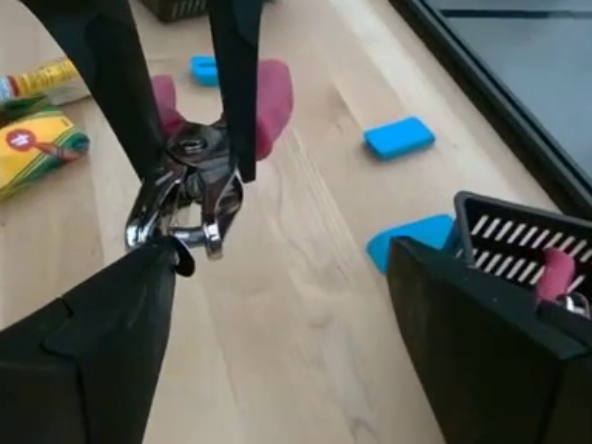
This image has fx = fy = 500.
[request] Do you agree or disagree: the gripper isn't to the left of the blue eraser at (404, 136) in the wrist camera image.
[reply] disagree
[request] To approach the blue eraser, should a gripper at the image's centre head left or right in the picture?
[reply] right
